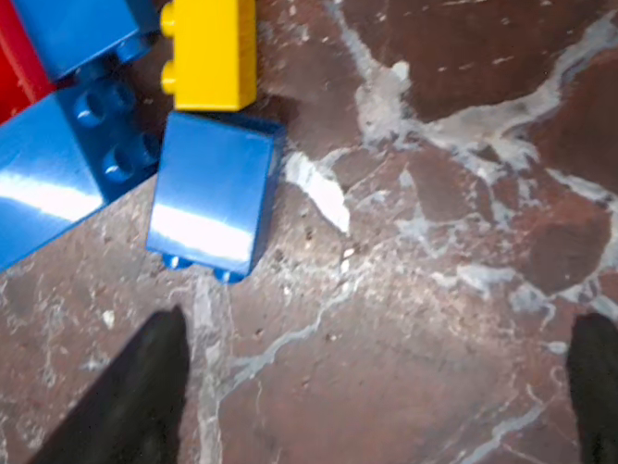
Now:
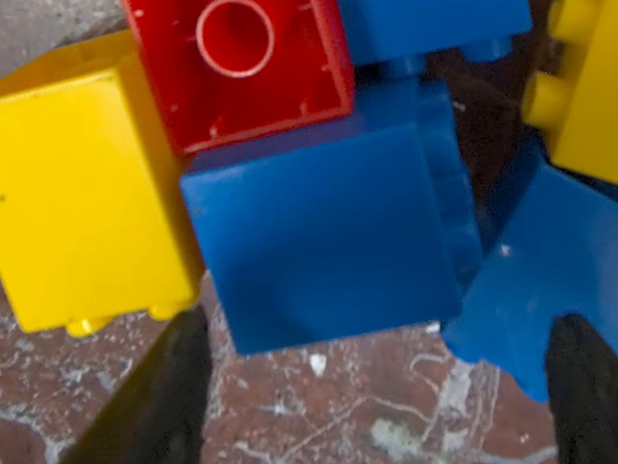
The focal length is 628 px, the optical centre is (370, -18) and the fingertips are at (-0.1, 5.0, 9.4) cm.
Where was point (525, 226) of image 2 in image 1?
[170, 154]
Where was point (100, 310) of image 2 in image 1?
out of view
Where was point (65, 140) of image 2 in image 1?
out of view
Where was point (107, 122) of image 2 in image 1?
out of view
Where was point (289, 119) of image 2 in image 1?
[6, 120]
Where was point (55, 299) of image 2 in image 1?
out of view
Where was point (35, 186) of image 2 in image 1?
out of view
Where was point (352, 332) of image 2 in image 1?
[55, 234]
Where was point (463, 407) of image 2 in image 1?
[211, 322]
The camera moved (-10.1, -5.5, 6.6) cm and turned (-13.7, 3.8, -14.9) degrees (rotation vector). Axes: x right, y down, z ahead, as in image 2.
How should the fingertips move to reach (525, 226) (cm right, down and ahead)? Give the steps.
In image 1: (170, 154)
Lens distortion: small
Corrected for the turn = (170, 154) rotated by (13.7, -3.8, 14.9) degrees = (111, -58)
Shift in x = 111 - 525 = -414 px
Pixels from centre = 111 - 370 = -259 px
Depth = (focal length * move right - pixels from centre * move ahead) / shift = (628 * (-10.1) - (-259) * 6.6) / (-414) = (-6342.8 - (-1709.4)) / (-414) = -4633.4 / (-414) = 11.2 cm
Right of the camera: about 2.8 cm
Down from the camera: about 4.1 cm
Offset = (right, down, depth) - fingertips = (2.8, 4.1, 11.2) - (-0.1, 5.0, 9.4) = (2.9, -0.9, 1.8) cm
Would the fingertips close on that exact spot? no
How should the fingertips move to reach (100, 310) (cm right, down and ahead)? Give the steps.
In image 1: out of view, so can't triangulate
Depth by eye: about 10.5 cm
Right of the camera: about -4.5 cm
Down from the camera: about 5.1 cm
Offset = (right, down, depth) - fingertips = (-4.5, 5.1, 10.5) - (-0.1, 5.0, 9.4) = (-4.4, 0.1, 1.1) cm
Would the fingertips close on that exact spot? maybe
